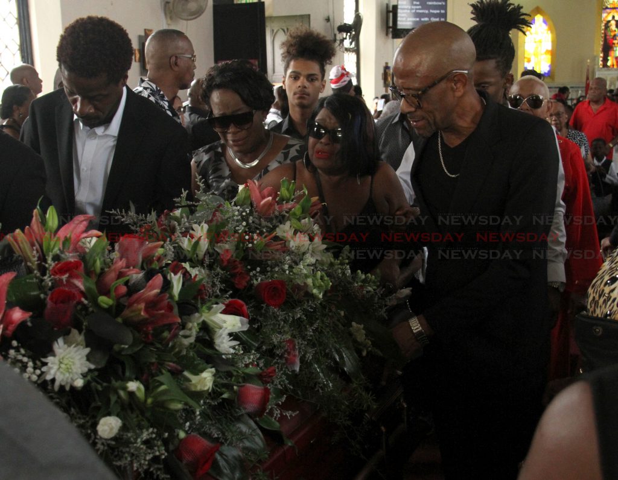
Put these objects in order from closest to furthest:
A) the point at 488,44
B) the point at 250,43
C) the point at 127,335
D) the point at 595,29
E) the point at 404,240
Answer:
the point at 127,335, the point at 404,240, the point at 488,44, the point at 250,43, the point at 595,29

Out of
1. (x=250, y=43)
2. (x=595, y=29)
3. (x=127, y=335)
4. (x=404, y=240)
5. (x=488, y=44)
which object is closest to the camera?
(x=127, y=335)

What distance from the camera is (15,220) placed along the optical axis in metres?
2.27

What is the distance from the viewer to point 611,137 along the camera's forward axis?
989 cm

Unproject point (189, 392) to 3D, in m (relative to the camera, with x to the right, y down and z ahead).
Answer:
(-0.26, 0.33, 1.44)

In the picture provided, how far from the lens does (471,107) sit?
220 cm

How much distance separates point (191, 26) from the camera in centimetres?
788

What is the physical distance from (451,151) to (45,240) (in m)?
1.40

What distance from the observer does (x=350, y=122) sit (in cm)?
270

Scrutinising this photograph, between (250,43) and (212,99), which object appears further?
(250,43)

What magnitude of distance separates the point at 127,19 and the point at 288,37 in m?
3.19

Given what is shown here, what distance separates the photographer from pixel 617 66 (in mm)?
26219

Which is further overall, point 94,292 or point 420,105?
point 420,105

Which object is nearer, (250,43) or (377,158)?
(377,158)

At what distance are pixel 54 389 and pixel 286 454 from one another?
0.66 meters

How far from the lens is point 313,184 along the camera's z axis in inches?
110

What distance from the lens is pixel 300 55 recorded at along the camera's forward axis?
13.4ft

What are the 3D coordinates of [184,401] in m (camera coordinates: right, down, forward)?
(-0.26, 0.34, 1.37)

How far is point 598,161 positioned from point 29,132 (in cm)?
752

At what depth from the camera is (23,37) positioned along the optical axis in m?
5.98

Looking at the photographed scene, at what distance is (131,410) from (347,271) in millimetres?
1079

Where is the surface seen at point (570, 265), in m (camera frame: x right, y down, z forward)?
(1.32, 0.13, 3.32)

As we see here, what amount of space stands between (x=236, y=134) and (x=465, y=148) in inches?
47.1
